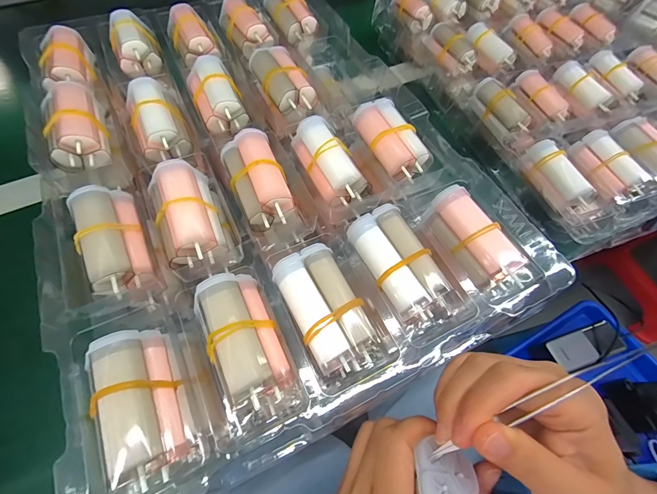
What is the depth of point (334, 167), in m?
0.217
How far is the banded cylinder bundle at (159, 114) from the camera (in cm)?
24.7
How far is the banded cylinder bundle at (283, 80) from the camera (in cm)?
26.8
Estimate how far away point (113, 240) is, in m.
0.180
